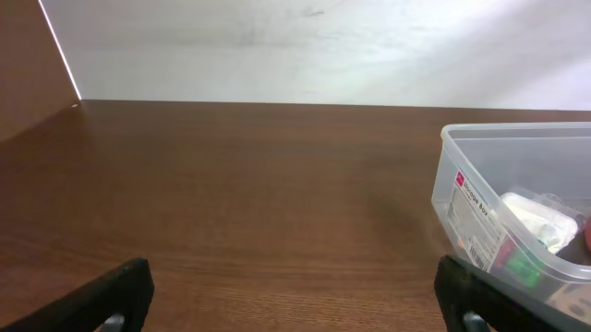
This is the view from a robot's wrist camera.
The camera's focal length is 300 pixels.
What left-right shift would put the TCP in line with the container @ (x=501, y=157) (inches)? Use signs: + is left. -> -9.1
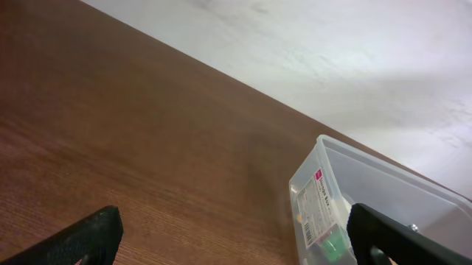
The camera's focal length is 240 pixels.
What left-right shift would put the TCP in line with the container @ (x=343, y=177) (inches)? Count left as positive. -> -6.8
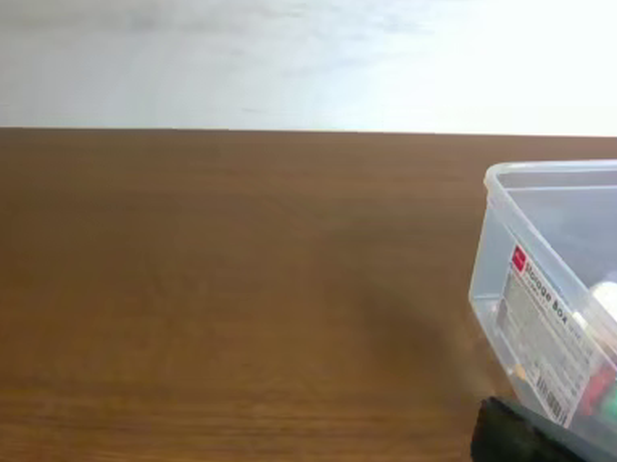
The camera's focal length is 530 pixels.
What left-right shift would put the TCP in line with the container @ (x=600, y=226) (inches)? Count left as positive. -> -9.4
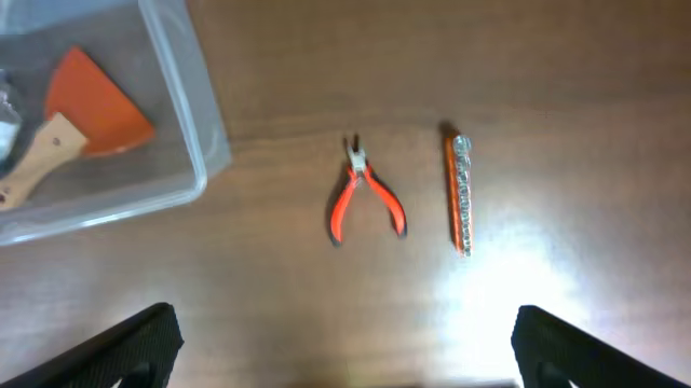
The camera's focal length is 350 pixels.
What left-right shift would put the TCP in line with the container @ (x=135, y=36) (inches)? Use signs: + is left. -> 7.6
